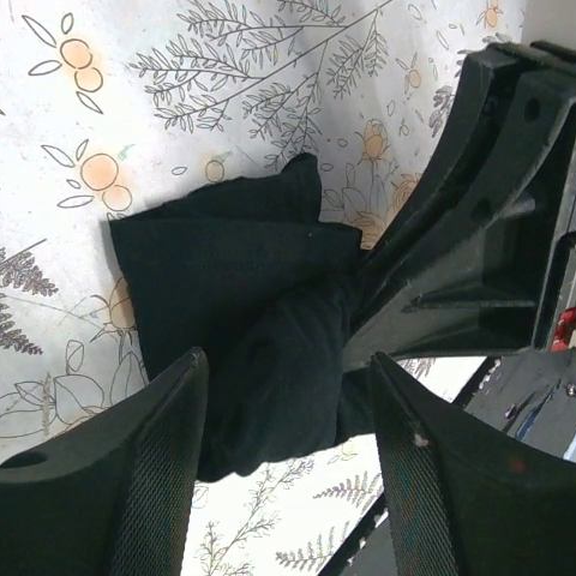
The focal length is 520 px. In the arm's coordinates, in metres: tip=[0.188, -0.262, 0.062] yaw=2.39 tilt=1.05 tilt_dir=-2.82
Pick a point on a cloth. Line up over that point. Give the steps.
Cloth: pixel (237, 264)
Where the gripper would land: (209, 345)
Gap right in the picture ≈ 0.009 m
Gap up in the picture ≈ 0.029 m
Picture right, in the arm's axes = (cos(yaw), sin(yaw)) = (cos(2.39), sin(2.39)) = (-0.731, 0.683)
Picture up, in the arm's axes = (-sin(yaw), cos(yaw)) = (-0.683, -0.731)
Move = gap right · picture right + gap up · picture up = 0.009 · (-0.731, 0.683) + 0.029 · (-0.683, -0.731) = (-0.026, -0.015) m
Goal = tip + move = (0.188, -0.262) + (-0.026, -0.015) = (0.162, -0.277) m
Distance to move = √((-0.026)² + (-0.015)²) = 0.030 m
Lined up before the move (within 0.02 m)? 0.030 ≥ 0.02, so no
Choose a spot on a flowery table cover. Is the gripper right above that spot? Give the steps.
Flowery table cover: pixel (0, 123)
Where the gripper would land: (209, 345)
Gap right in the picture ≈ -0.064 m
Gap up in the picture ≈ 0.067 m
Picture right, in the arm's axes = (cos(yaw), sin(yaw)) = (cos(2.39), sin(2.39)) = (-0.731, 0.683)
Picture up, in the arm's axes = (-sin(yaw), cos(yaw)) = (-0.683, -0.731)
Move = gap right · picture right + gap up · picture up = -0.064 · (-0.731, 0.683) + 0.067 · (-0.683, -0.731) = (0.001, -0.093) m
Goal = tip + move = (0.188, -0.262) + (0.001, -0.093) = (0.189, -0.355) m
Distance to move = √(0.001² + (-0.093)²) = 0.093 m
Lined up (within 0.02 m)? 0.093 ≥ 0.02, so no
